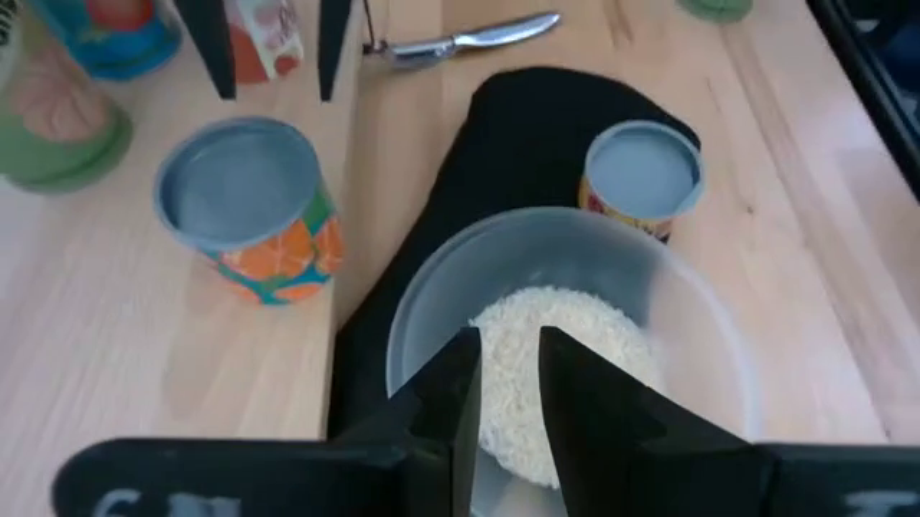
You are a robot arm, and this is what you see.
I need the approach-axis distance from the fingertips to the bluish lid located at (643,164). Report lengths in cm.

17.5

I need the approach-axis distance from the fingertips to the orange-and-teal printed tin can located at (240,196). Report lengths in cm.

9.2

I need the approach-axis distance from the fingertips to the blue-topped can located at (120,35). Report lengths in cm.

19.6

